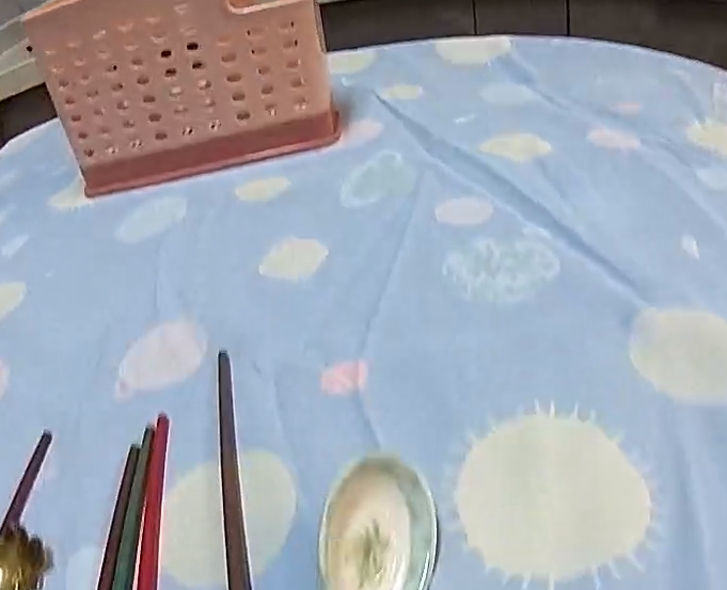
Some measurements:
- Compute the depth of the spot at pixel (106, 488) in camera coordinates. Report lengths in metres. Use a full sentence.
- From where the picture was taken, the spot at pixel (106, 488) is about 0.227 metres away.
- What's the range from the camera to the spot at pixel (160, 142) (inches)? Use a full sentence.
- From the lens, the spot at pixel (160, 142) is about 16.9 inches away.
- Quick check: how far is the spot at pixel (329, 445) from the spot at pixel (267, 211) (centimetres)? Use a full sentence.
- From the spot at pixel (329, 445) to the spot at pixel (267, 211) it is 18.4 centimetres.
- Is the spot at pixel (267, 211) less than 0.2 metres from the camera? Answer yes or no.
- no
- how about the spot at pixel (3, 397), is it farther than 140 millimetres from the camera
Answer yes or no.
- yes
